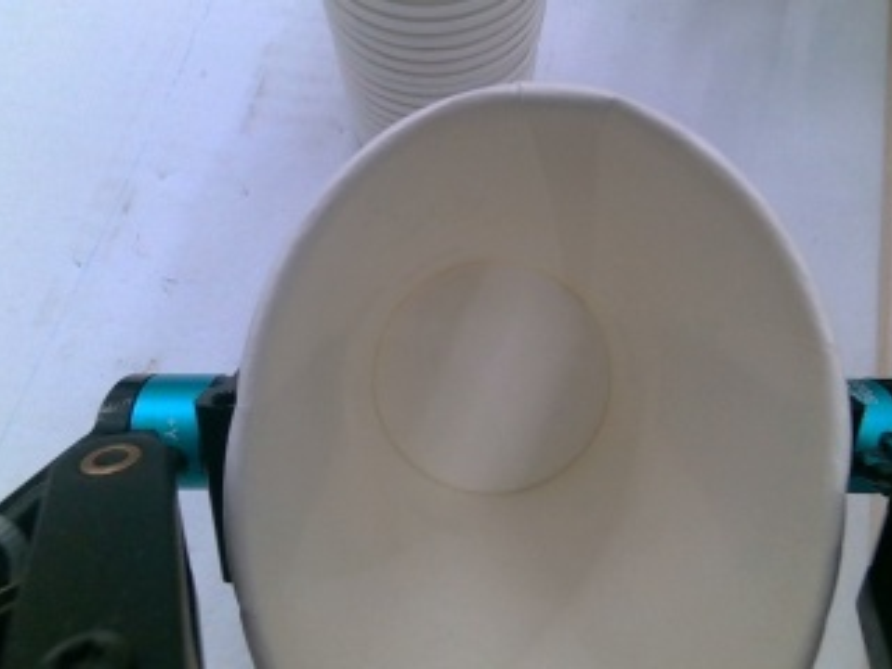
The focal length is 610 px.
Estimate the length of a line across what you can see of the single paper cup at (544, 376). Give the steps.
Physical span ≈ 7.4 cm
Edges: (241, 376), (843, 376)
Span in the image = 843 - 241 = 602 px
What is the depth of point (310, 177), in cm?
24.9
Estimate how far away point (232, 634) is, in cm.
19.1
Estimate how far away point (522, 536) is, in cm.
11.2
